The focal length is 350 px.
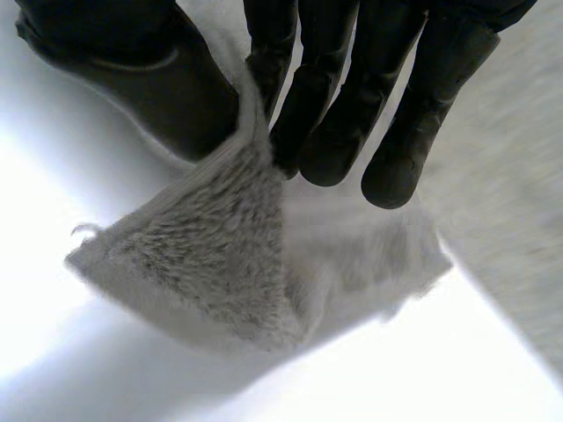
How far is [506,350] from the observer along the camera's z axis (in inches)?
17.10

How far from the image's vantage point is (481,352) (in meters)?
0.400

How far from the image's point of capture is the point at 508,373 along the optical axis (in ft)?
1.322

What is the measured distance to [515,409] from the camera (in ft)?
1.179

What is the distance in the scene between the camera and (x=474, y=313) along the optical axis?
17.49 inches

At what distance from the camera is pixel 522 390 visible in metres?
0.391
